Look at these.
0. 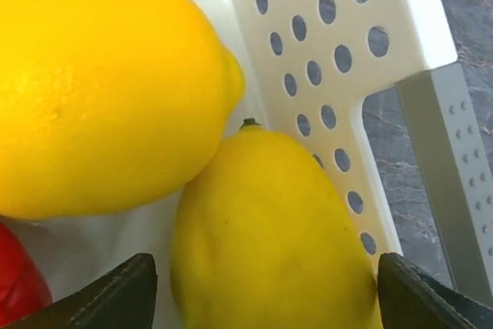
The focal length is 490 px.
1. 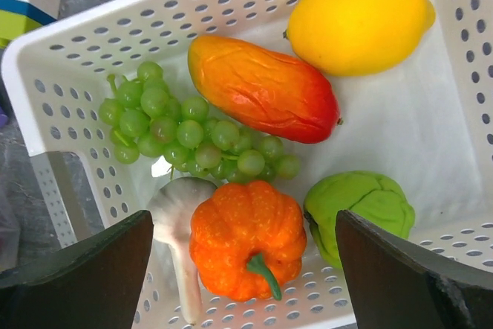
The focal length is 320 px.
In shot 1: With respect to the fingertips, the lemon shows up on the right side of the frame.
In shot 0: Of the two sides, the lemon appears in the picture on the left.
